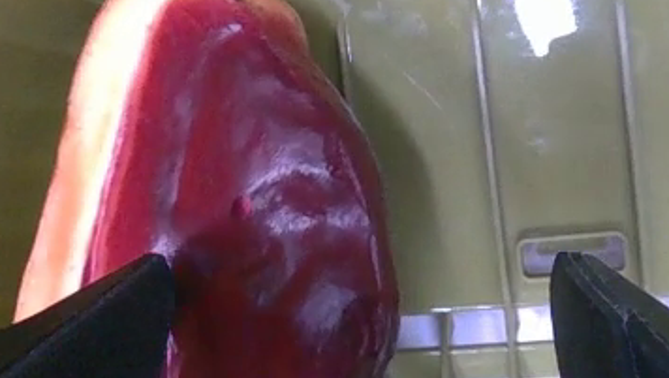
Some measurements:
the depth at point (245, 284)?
0.144 m
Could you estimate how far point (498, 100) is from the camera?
0.187 m
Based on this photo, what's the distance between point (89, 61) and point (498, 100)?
0.090 m
